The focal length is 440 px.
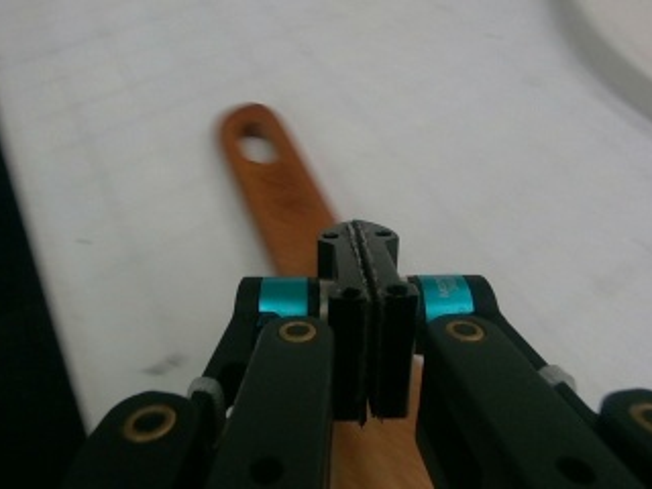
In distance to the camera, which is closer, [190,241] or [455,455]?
[455,455]

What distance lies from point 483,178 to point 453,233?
2.6cm

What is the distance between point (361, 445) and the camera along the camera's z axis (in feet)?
0.297

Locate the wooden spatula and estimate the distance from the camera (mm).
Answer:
[278,188], 147 mm

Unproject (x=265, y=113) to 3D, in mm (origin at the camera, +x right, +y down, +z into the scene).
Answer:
(-23, -49, 163)

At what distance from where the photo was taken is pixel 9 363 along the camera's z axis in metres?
0.189

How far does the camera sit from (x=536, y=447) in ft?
0.154

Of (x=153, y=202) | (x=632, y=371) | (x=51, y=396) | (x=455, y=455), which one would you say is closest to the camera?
(x=455, y=455)

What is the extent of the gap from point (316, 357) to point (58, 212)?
0.408 feet

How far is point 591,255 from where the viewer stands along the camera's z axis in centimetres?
14.0

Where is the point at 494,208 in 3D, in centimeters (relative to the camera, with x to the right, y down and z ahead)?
(5.5, -1.2, 14.8)

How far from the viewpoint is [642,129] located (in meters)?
0.167

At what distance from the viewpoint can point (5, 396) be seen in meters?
0.180

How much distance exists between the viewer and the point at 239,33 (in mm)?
192

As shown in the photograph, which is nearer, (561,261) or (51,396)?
(561,261)

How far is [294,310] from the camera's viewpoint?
0.257ft

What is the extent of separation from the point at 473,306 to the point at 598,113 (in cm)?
13.7

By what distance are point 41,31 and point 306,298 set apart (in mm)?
197
